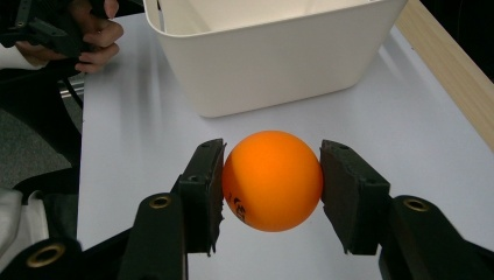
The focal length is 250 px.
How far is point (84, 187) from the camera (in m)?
0.310
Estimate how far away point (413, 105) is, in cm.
35.3
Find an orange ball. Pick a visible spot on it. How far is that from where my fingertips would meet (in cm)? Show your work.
Where the fingertips would meet: at (266, 154), depth: about 11.2 cm
Orange ball: at (272, 168), depth: about 7.3 cm
Ahead = object depth - fingertip depth = 7.3 - 11.2 = -3.9 cm
Right of the fingertips: about -0.2 cm
Down from the fingertips: about 0.2 cm
Distance = sqrt(ahead^2 + right^2 + down^2) = sqrt((-3.9)^2 + (-0.2)^2 + 0.2^2) = 3.9 cm
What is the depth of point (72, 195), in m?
0.466
